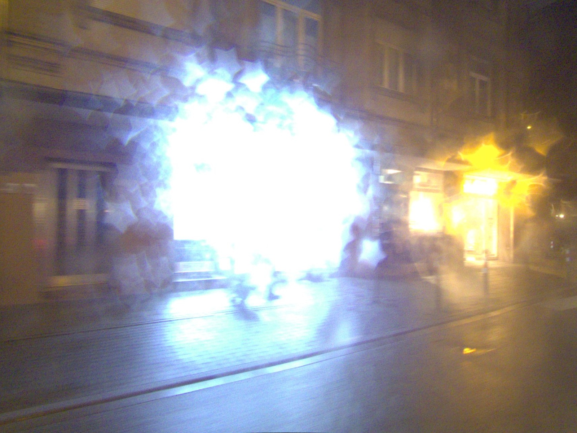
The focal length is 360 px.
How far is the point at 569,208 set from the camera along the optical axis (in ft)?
100

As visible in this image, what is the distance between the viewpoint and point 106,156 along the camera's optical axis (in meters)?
6.51

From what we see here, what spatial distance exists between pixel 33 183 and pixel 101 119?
1.50 m

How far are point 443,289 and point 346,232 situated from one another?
9.47 feet

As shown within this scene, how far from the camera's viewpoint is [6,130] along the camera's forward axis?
575 cm

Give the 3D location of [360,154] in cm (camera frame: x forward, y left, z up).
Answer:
(916, -186, 154)

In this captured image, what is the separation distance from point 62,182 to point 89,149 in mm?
812

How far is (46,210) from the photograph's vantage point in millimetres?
6380

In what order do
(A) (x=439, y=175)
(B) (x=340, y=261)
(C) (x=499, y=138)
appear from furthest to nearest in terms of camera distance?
1. (C) (x=499, y=138)
2. (A) (x=439, y=175)
3. (B) (x=340, y=261)

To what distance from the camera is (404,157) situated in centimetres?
943

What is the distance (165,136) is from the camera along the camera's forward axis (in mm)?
6984

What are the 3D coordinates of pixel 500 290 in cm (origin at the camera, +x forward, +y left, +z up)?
(726, -434, -145)

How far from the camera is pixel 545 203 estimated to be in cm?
2776

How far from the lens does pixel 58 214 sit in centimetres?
650

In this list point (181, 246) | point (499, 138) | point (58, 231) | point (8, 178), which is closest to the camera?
point (8, 178)

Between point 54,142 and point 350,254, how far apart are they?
6841 mm

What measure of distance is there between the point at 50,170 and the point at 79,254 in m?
1.54

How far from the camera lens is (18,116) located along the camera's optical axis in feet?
19.1

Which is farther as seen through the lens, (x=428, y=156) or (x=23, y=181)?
(x=428, y=156)

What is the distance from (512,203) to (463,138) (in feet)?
11.1

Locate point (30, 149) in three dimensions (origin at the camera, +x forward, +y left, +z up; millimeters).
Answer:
(5919, 4283, 1068)

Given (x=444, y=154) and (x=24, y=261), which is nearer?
(x=24, y=261)

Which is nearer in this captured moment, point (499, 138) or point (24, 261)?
point (24, 261)
